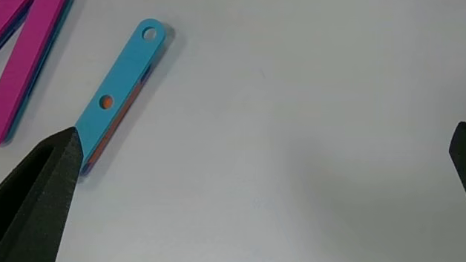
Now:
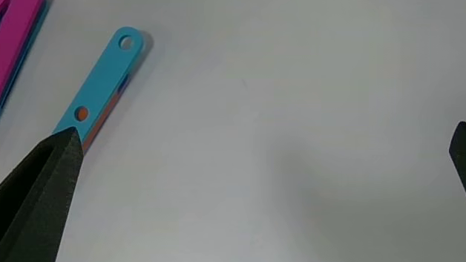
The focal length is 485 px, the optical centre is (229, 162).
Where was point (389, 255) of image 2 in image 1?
[400, 239]
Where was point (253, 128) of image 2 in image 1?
[271, 117]
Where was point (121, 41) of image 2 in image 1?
[144, 33]
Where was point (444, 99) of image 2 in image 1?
[455, 90]
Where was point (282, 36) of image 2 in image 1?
[299, 29]
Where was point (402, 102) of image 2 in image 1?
[415, 94]
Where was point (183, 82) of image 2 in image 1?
[204, 73]
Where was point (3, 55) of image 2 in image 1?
[30, 45]
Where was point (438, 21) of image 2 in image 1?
[451, 15]
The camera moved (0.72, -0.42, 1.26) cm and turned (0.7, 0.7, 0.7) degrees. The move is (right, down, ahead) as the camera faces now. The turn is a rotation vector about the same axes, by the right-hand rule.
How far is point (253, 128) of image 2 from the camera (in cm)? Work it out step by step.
Match in image 1: (271, 117)
Lens distortion: small
With the camera's turn undone = (271, 117) rotated by (-0.7, -0.7, -0.7) degrees = (264, 123)
Shift in x = 264 - 253 = 11 px
Pixels from centre = 264 - 229 = 35 px
Depth = (focal length * move right - pixels from centre * move ahead) / shift = (485 * 0.72 - 35 * 1.26) / 11 = (349.2 - 44.1) / 11 = 305.1 / 11 = 27.7 cm
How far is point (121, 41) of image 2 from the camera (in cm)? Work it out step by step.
Match in image 1: (144, 33)
Lens distortion: small
With the camera's turn undone = (144, 33) rotated by (-0.7, -0.7, -0.7) degrees = (137, 40)
Shift in x = 137 - 121 = 16 px
Pixels from centre = 137 - 229 = -92 px
Depth = (focal length * move right - pixels from centre * move ahead) / shift = (485 * 0.72 - (-92) * 1.26) / 16 = (349.2 - (-115.92)) / 16 = 465.12 / 16 = 29.1 cm
